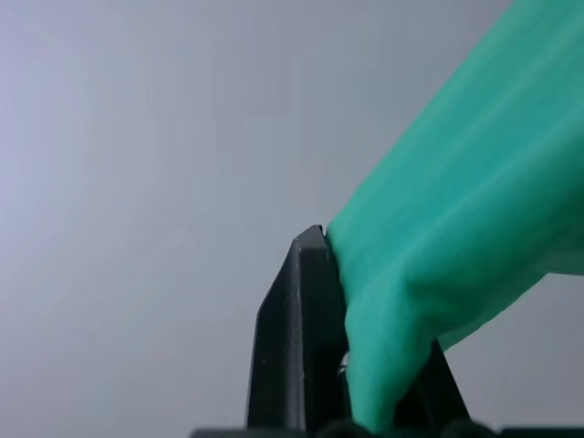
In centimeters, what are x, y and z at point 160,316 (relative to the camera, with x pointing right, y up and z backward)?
(-18.7, -14.0, -51.5)

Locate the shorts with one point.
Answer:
(456, 227)

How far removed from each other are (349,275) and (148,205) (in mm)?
484

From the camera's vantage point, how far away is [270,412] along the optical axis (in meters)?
0.07

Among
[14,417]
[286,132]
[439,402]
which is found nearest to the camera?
[439,402]

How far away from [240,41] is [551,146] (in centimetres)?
47.9

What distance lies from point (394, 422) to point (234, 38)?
0.50 meters

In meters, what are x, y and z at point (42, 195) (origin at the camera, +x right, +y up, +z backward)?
(-0.376, 0.035, -0.541)

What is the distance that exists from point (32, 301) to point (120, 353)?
0.17 m

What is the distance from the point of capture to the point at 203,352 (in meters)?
0.51

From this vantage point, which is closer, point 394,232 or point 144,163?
point 394,232

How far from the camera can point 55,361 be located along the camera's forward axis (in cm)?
55.9

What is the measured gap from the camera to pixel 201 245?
49.7 cm

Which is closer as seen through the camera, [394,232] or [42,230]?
[394,232]

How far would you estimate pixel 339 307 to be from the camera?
0.07m

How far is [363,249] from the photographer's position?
3.03 inches

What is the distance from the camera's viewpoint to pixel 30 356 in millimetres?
568

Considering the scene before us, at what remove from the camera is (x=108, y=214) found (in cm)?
52.2
